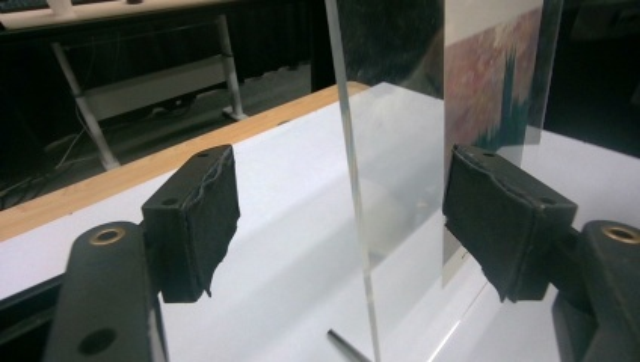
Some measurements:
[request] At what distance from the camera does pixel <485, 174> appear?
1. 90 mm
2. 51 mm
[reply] 1. 90 mm
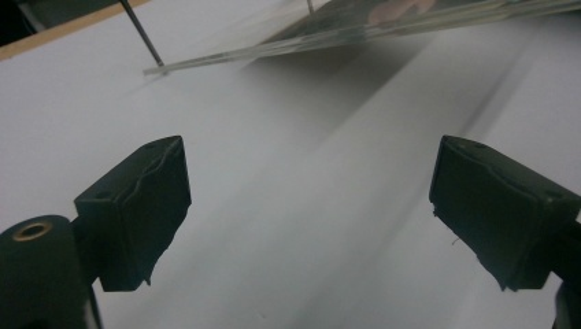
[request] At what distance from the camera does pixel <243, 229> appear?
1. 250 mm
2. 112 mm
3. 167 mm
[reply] 3. 167 mm
